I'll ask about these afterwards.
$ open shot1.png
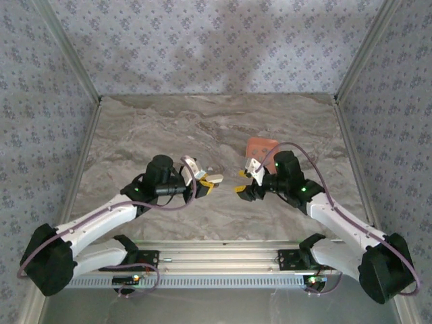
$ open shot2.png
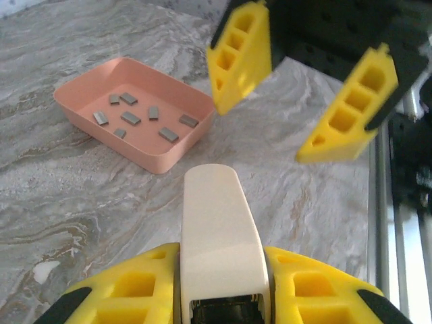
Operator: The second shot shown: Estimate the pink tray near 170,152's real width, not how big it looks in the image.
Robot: 7.3 in.
